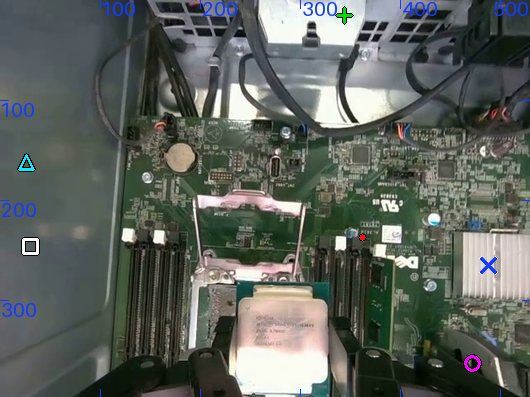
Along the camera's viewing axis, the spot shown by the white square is 0.15 metres out.
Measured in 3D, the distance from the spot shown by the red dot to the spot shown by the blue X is 0.08 metres.
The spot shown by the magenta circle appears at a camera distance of 0.17 metres.
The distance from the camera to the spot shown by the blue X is 0.21 metres.
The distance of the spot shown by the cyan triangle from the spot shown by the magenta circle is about 0.23 metres.
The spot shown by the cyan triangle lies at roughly 0.14 metres from the camera.
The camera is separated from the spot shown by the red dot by 0.22 metres.
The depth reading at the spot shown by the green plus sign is 0.15 metres.
